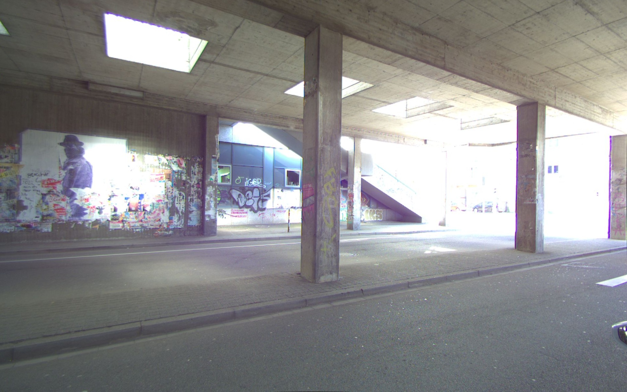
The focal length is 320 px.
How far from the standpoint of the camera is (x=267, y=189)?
17483 mm

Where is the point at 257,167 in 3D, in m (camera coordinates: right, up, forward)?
(-3.12, 1.57, 17.17)

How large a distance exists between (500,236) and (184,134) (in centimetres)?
1312

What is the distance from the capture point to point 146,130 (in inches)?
446

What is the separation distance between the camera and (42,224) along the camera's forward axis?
990cm

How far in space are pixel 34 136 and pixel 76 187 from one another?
5.90 ft

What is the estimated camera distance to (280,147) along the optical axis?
17922 millimetres

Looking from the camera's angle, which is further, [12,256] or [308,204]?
[12,256]

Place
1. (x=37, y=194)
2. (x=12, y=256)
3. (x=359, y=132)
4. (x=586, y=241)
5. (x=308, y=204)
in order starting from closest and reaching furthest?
(x=308, y=204)
(x=12, y=256)
(x=37, y=194)
(x=586, y=241)
(x=359, y=132)

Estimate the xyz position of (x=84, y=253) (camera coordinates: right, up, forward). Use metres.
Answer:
(-5.98, -1.36, 8.29)

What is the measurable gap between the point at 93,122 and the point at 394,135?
531 inches

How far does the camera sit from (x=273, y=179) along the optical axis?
1775cm

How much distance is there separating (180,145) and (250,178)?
5.34 metres

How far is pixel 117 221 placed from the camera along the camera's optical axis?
10906 mm

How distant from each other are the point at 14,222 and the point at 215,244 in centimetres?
589

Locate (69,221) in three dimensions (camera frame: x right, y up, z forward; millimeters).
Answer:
(-7836, -697, 10233)

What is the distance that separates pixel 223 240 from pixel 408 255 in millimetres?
6554

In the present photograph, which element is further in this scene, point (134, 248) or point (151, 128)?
point (151, 128)

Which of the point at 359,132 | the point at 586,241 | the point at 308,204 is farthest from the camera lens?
the point at 359,132

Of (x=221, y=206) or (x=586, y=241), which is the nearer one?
(x=586, y=241)

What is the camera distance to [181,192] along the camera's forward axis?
11.9 metres

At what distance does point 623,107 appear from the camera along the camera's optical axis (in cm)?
1165

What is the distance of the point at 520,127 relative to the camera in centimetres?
922
